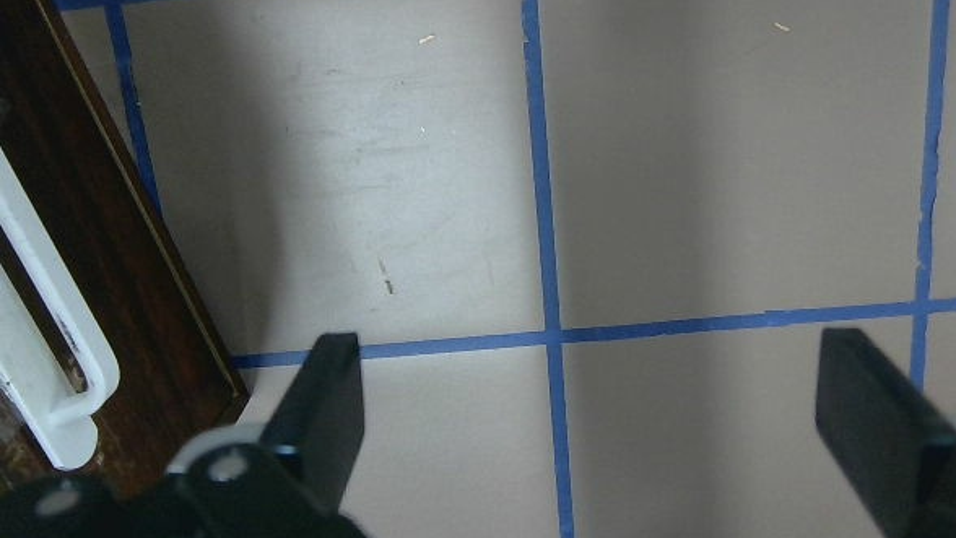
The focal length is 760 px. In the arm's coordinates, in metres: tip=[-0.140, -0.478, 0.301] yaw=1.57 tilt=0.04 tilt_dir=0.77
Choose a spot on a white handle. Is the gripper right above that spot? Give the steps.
White handle: pixel (34, 381)
Going straight down, the gripper lands at: (548, 109)
Offset right in the image ≈ -0.218 m
Offset up in the image ≈ -0.082 m
Image right, in the arm's axes = (cos(yaw), sin(yaw)) = (cos(1.57), sin(1.57)) = (0.001, 1.000)
Image up, in the arm's axes = (-sin(yaw), cos(yaw)) = (-1.000, 0.001)
Move = offset right × image right + offset up × image up = -0.218 × (0.001, 1.000) + (-0.082) × (-1.000, 0.001) = (0.082, -0.218) m
New position = tip + move = (-0.140, -0.478) + (0.082, -0.218) = (-0.058, -0.696) m
Length of the move = √(0.082² + (-0.218)²) = 0.233 m
Lined up (within 0.02 m)? 0.233 ≥ 0.02, so no
